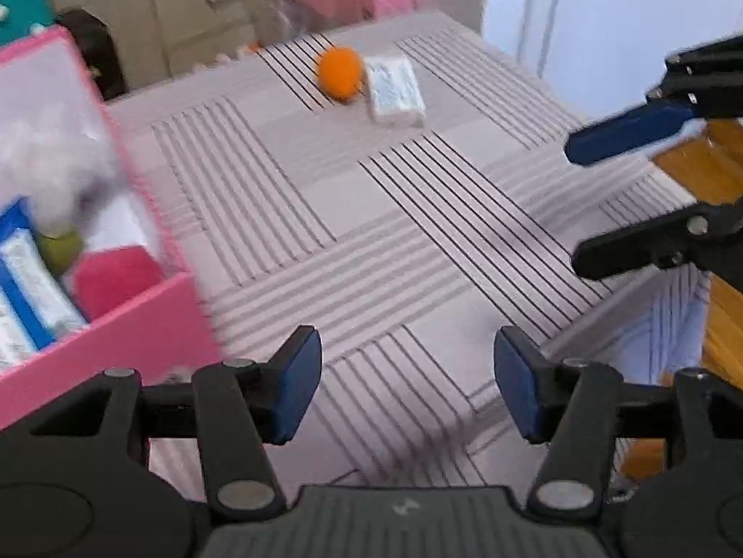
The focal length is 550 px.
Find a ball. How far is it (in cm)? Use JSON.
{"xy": [339, 71], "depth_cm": 45.7}
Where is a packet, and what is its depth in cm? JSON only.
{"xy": [394, 93], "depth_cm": 45.0}
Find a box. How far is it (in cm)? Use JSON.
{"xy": [163, 323], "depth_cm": 20.3}
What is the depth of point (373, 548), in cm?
5.2
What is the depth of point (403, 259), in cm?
35.5
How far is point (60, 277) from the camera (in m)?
0.311
